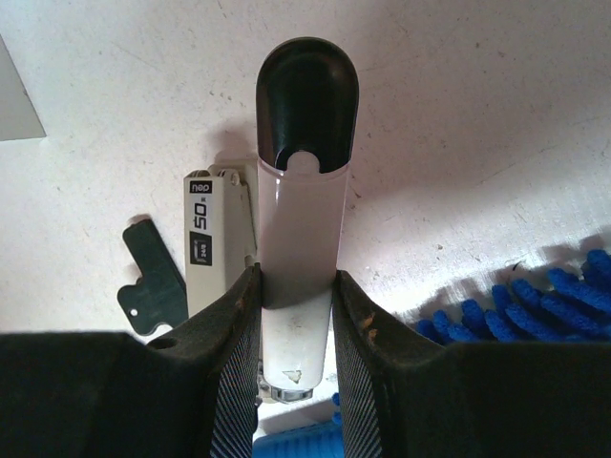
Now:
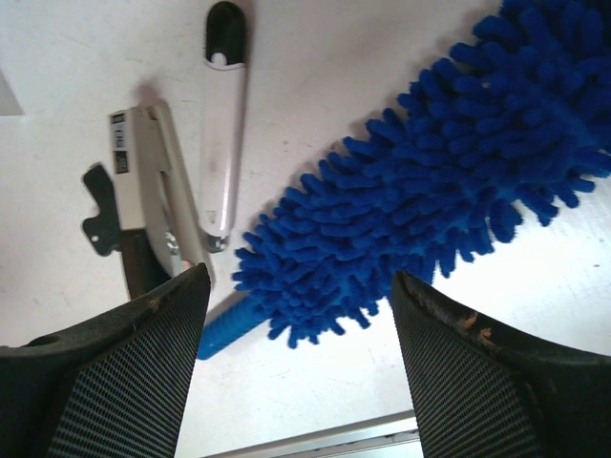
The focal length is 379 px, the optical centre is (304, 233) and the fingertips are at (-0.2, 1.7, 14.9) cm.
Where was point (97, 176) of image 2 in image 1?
[143, 233]
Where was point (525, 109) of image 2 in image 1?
out of view
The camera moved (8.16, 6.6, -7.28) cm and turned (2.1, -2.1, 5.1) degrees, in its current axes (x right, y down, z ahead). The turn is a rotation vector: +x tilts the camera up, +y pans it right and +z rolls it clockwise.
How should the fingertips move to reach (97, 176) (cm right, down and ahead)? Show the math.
Match in image 1: (143, 233)
Lens distortion: small
With the camera's turn undone = (143, 233) rotated by (-2.1, 2.1, -5.1) degrees = (160, 260)
Disparity in y = 260 − 176 = 84 px
Pixels from centre = 260 − 233 = 27 px
Depth = (focal length × move down − pixels from centre × move ahead) ÷ disparity = (379 × 6.6 − 27 × (-7.28)) ÷ 84 = (2501.4 − (-196.56)) ÷ 84 = 2697.96 ÷ 84 = 32.1 cm
Right of the camera ≈ -17.7 cm
Down from the camera ≈ -4.9 cm
From the fingertips = (right, down, depth) − fingertips = (-17.7, -4.9, 32.1) − (-0.2, 1.7, 14.9) = (-17.5, -6.6, 17.2) cm
Between the fingers? no
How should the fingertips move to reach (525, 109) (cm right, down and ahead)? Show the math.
Match in image 1: out of view, so can't triangulate
Depth ≈ 15.6 cm
Right of the camera = (x − centre x) × depth ÷ focal length = (525 − 304) × 15.6 ÷ 379 = 9.1 cm
Down from the camera = (y − centre y) × depth ÷ focal length = (109 − 233) × 15.6 ÷ 379 = -5.1 cm
From the fingertips = (right, down, depth) − fingertips = (9.1, -5.1, 15.6) − (-0.2, 1.7, 14.9) = (9.3, -6.8, 0.7) cm
Between the fingers? no
